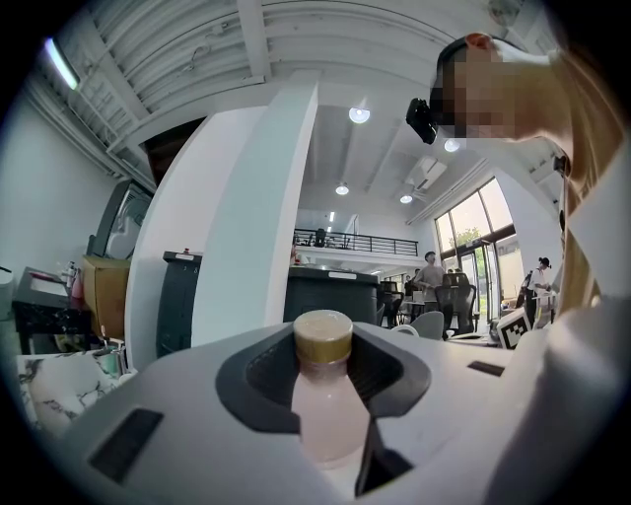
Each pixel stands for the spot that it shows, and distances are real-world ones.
How far is pixel x=287, y=295 away from pixel x=327, y=390? Roughly is fine. Answer: Around 23 in
Distance of pixel x=400, y=221 from the lens? Roughly is fine. Answer: Around 234 in
What's the spatial distance between pixel x=249, y=256 and pixel x=415, y=195? Roughly is fine. Answer: Around 255 in
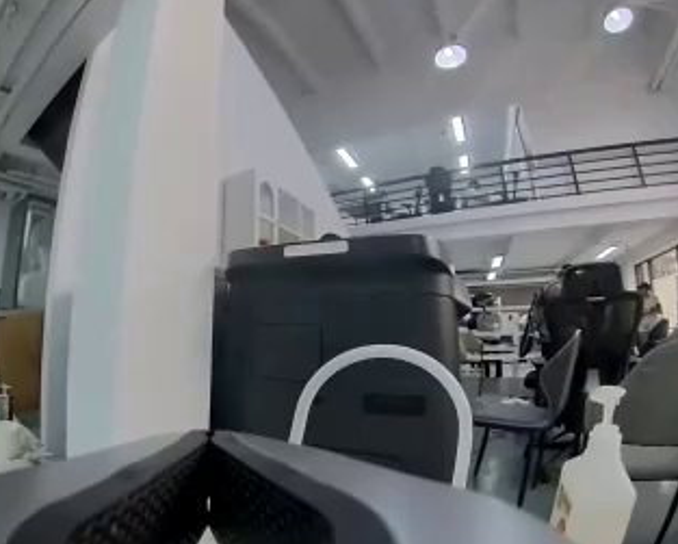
How far is pixel x=507, y=183 away from pixel x=313, y=226? Roughly is fine. Answer: Around 152 in
Distance of pixel x=507, y=183 from the lens? Roughly is fine. Answer: Around 204 in
What's the spatial distance between pixel x=323, y=141 and pixel x=278, y=42? Roughly is fine. Answer: Around 73 in
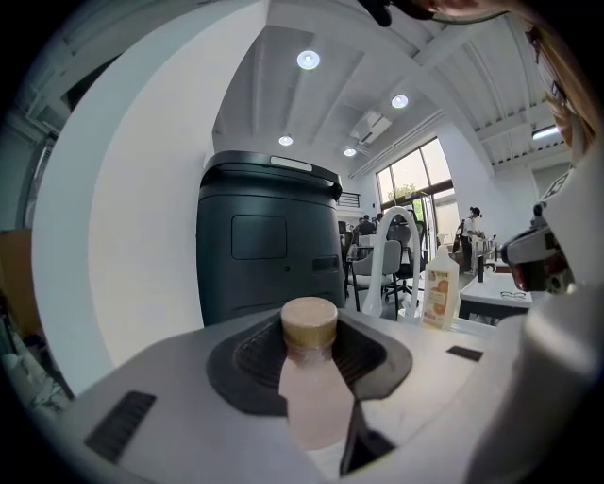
How far is pixel x=412, y=200 away from pixel x=249, y=259? Roughly is fine. Answer: Around 234 in
Distance of pixel x=249, y=259 from the lens? Roughly is fine. Answer: Around 15 in
What's the spatial distance between pixel x=296, y=327 and pixel x=417, y=133? Roughly is fine. Answer: Around 240 in
